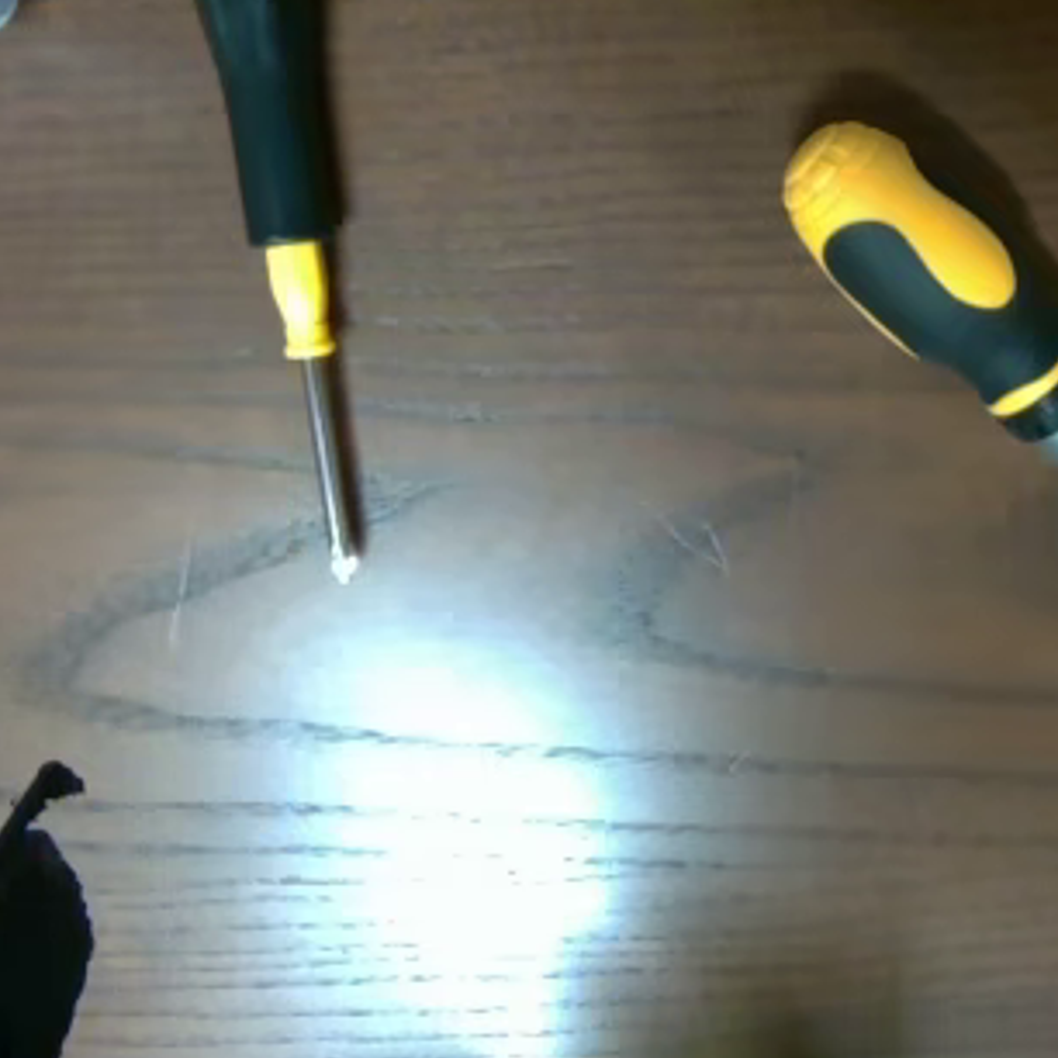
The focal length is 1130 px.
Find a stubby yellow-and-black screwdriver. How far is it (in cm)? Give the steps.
Pixel: (907, 250)
Opposite edges: (969, 381), (1054, 285)
Span in pixels = √((1054 − 969)² + (381 − 285)²) = 128 px
True span ≈ 2.5 cm
Distance = focal length × true span / span in pixels = 1130 × 2.5 / 128 = 22.1 cm
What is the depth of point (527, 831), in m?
0.272
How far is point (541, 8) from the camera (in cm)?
23.1
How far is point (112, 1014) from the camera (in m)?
0.289
